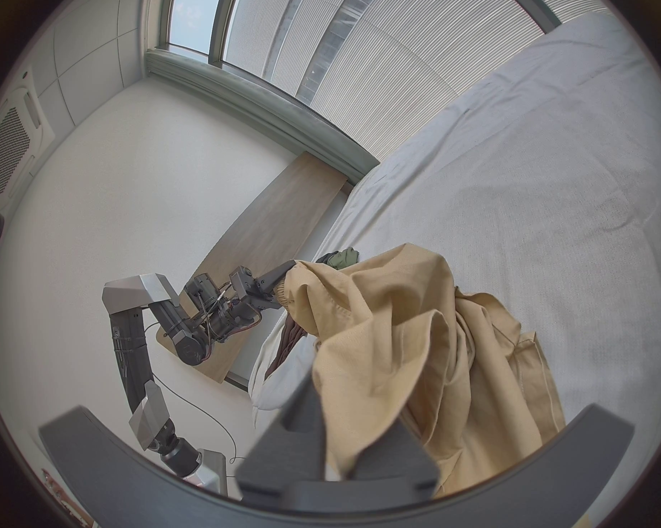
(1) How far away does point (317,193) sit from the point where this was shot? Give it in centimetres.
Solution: Maybe 118 centimetres.
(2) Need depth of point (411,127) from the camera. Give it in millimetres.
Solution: Looks like 885 millimetres.
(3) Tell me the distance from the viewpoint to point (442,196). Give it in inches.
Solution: 12 inches from the camera.
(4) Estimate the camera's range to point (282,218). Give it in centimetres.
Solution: Around 105 centimetres.
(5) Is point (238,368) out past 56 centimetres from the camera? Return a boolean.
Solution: True
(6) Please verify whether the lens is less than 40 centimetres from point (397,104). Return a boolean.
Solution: False
